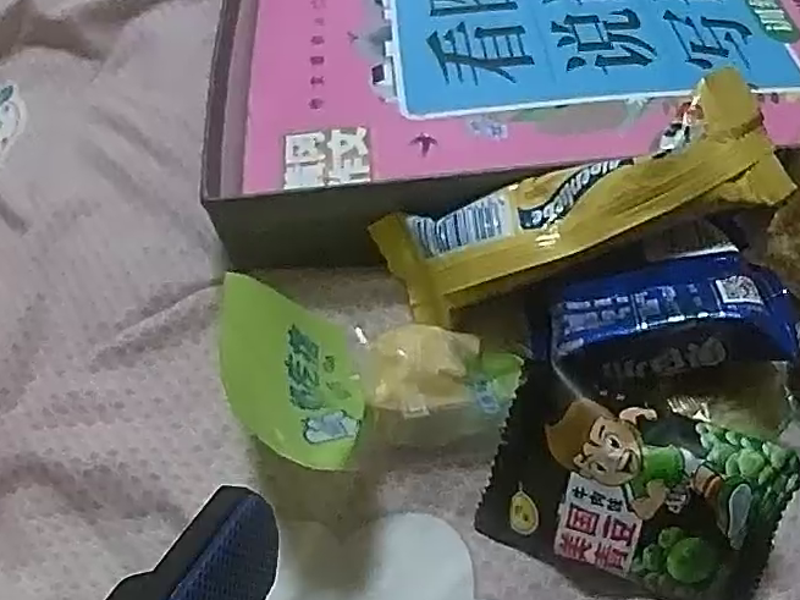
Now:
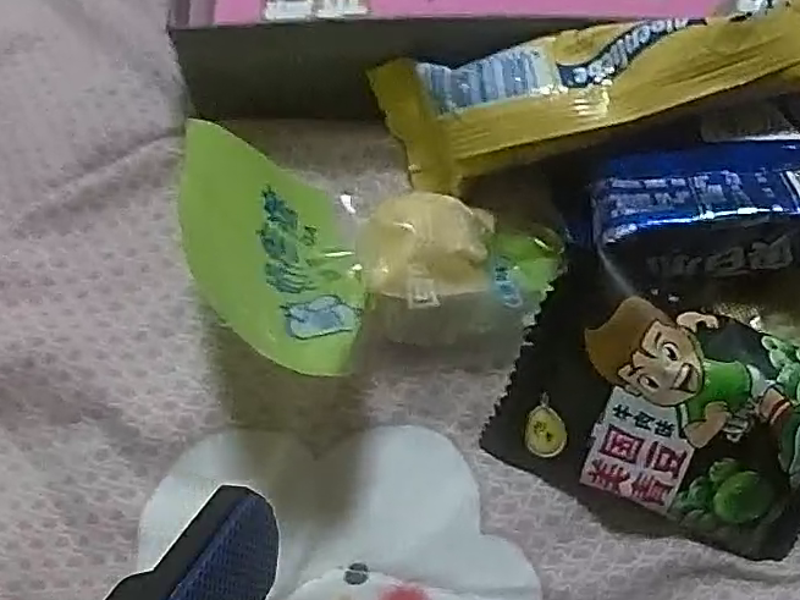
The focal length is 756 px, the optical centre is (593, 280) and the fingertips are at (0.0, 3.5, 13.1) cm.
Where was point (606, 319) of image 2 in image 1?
[560, 418]
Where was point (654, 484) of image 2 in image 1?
[612, 552]
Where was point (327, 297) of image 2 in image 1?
[337, 411]
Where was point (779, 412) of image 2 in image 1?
[711, 485]
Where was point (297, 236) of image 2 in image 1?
[318, 364]
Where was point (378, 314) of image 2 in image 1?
[378, 423]
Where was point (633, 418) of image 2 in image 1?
[589, 497]
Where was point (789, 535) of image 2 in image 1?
[744, 593]
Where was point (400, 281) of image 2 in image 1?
[395, 397]
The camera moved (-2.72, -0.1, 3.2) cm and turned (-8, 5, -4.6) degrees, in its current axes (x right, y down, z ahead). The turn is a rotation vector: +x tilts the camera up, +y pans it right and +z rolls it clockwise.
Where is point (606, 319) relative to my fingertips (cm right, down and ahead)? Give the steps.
Same point in image 1: (560, 418)
Lens distortion: small
With the camera's turn undone = (560, 418) rotated by (8, -5, 4.6) degrees = (488, 306)
Disparity in x = 488 − 606 = -118 px
Pixels from centre = 488 − 593 = -105 px
Depth = (focal length × move right − pixels from centre × move ahead) ÷ disparity = (756 × (-2.72) − (-105) × 3.2) ÷ (-118) = (-2056.32 − (-336)) ÷ (-118) = -1720.32 ÷ (-118) = 14.6 cm
Right of the camera = (x − centre x) × depth ÷ focal length = (606 − 593) × 14.6 ÷ 756 = 0.3 cm
Down from the camera = (y − centre y) × depth ÷ focal length = (319 − 280) × 14.6 ÷ 756 = 0.8 cm
From the fingertips = (right, down, depth) − fingertips = (0.3, 0.8, 14.6) − (0.0, 3.5, 13.1) = (0.3, -2.7, 1.5) cm
Is that point where the fingertips would close? no
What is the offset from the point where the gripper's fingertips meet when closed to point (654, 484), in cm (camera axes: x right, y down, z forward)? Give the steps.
Same point in image 1: (612, 552)
Lens distortion: small
With the camera's turn undone = (612, 552) rotated by (8, -5, 4.6) degrees = (530, 436)
Disparity in x = 530 − 654 = -124 px
Pixels from centre = 530 − 593 = -63 px
Depth = (focal length × move right − pixels from centre × move ahead) ÷ disparity = (756 × (-2.72) − (-63) × 3.2) ÷ (-124) = (-2056.32 − (-201.6)) ÷ (-124) = -1854.72 ÷ (-124) = 15.0 cm
Right of the camera ≈ 1.2 cm
Down from the camera ≈ 4.2 cm
From the fingertips = (right, down, depth) − fingertips = (1.2, 4.2, 15.0) − (0.0, 3.5, 13.1) = (1.2, 0.7, 1.9) cm
Is that point where the fingertips would close? no
